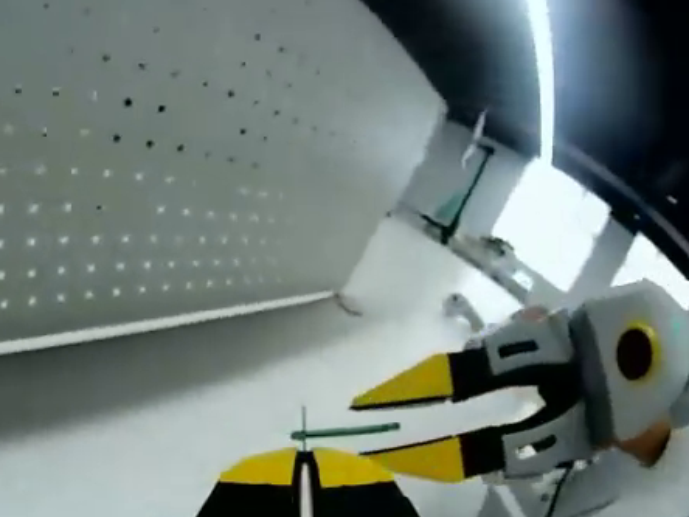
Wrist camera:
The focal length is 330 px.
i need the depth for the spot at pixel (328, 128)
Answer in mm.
322
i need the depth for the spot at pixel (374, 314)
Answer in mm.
570
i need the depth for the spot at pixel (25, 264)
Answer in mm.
149
